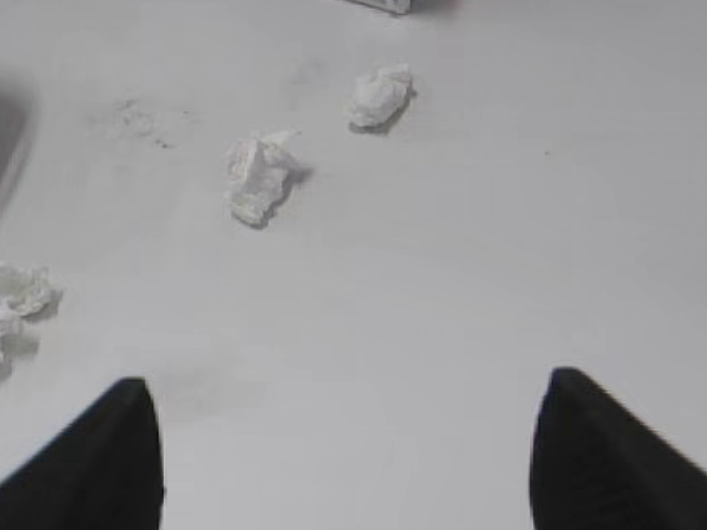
- Can you tell how far the spot at pixel 670,407 is from the camera?
- The depth is 0.353 m.
- I need the actual distance from the spot at pixel 44,205 to the spot at pixel 36,46, not the on-screen one.
- Close to 0.139 m.
- Guess how far the spot at pixel 44,205 is from the lens.
- Somewhere near 0.433 m.
- Camera-to-spot at pixel 172,216 range?
- Somewhere near 0.426 m.
